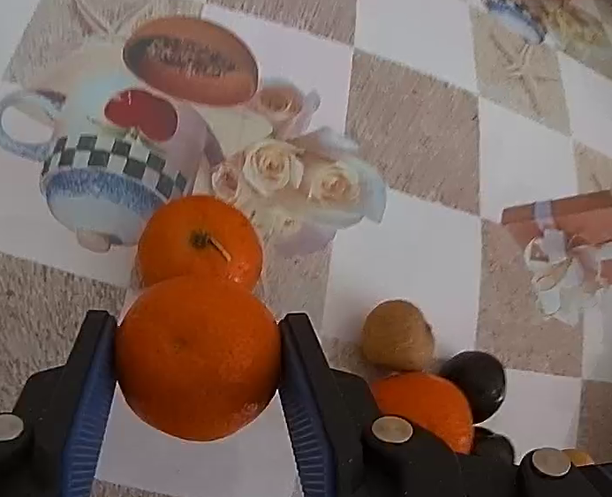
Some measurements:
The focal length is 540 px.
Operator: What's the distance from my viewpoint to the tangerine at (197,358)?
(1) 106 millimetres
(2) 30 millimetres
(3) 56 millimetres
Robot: (1)
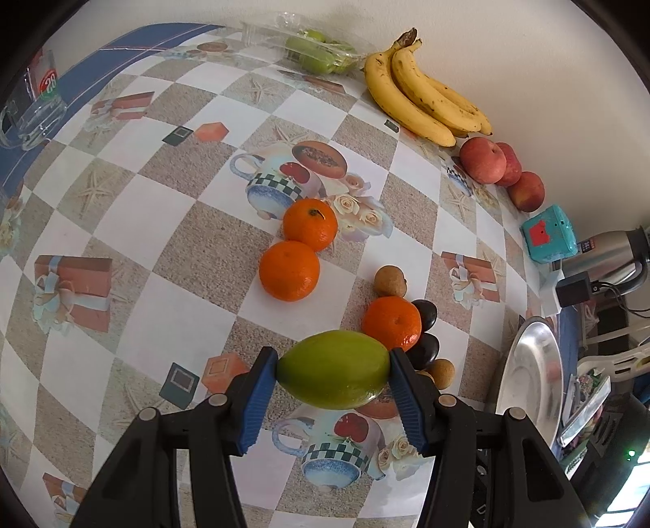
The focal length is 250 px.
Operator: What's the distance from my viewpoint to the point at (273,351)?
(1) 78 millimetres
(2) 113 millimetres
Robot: (2)
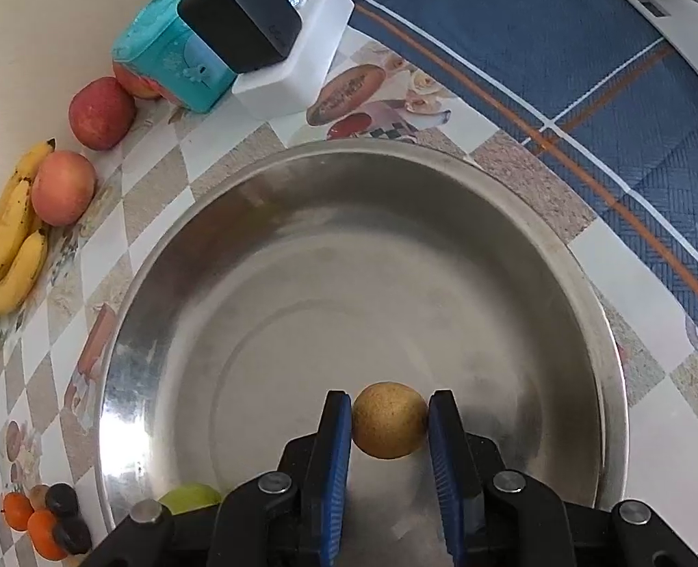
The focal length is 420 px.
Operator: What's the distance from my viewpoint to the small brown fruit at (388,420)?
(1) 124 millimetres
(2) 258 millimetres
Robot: (1)
